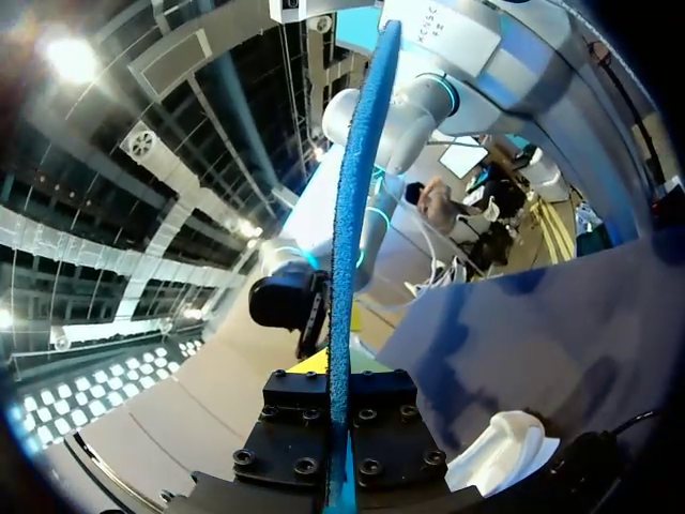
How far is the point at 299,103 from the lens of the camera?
19.430 feet

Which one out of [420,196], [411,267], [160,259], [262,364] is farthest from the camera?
[160,259]

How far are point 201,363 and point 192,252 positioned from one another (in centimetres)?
543.1

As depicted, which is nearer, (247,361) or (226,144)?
(247,361)

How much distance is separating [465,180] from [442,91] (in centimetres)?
240.9

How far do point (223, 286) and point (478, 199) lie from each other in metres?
8.051

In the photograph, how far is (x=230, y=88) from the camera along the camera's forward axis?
373.1cm

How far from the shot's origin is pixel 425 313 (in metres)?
0.823

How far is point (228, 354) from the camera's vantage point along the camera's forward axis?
235.3 centimetres

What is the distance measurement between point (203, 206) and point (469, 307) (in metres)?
6.491

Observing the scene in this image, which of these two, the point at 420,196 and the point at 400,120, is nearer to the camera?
the point at 400,120

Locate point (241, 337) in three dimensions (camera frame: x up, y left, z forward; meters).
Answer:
(-0.894, 1.179, 2.405)

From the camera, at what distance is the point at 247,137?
5431 mm

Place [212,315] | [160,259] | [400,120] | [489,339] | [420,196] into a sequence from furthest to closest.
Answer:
[212,315]
[160,259]
[420,196]
[489,339]
[400,120]

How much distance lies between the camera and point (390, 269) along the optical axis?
220.1 centimetres

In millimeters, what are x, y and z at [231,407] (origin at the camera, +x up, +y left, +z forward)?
(-1561, 1174, 1868)

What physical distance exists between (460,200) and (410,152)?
240.6 cm

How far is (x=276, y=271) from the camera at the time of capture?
36.6 cm

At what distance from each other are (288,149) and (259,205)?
7.142 feet

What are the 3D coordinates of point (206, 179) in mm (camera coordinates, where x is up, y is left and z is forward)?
(2361, 3824, 5308)

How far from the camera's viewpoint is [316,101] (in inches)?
240.75

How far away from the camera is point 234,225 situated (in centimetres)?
672.0

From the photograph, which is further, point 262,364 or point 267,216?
point 267,216
